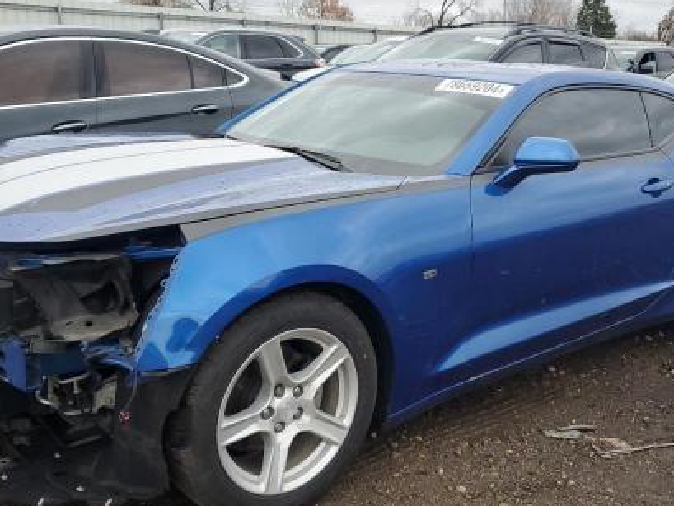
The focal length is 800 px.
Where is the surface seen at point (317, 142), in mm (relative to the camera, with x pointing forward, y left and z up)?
(3484, 84, 476)

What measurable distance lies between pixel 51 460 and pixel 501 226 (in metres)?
1.78

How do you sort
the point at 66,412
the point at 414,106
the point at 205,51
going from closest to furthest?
the point at 66,412
the point at 414,106
the point at 205,51

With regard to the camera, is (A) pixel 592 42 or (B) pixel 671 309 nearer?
(B) pixel 671 309

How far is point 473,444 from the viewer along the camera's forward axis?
324cm

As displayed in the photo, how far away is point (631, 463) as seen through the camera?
3.17 metres

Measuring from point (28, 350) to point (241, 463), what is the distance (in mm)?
793

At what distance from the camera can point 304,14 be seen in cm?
7862

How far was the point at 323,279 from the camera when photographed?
255 centimetres

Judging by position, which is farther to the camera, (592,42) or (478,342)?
(592,42)

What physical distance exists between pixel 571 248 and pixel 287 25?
1376 inches

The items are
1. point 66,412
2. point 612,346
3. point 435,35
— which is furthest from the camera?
point 435,35

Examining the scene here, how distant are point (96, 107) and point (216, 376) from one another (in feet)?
11.1

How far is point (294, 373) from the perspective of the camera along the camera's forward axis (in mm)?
2654

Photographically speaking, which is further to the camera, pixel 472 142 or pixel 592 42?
pixel 592 42

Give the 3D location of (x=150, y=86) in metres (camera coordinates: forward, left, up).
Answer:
(5.56, 1.27, 1.14)

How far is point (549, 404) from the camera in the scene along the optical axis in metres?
3.64

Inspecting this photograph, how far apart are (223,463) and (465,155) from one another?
4.90 feet

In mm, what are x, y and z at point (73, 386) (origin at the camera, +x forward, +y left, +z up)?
(2390, 783, -397)

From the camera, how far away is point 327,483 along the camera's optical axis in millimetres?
2742

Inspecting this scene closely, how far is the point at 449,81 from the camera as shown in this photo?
3.62 meters

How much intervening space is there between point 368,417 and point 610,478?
3.35 feet

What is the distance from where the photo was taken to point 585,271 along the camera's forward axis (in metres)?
3.44
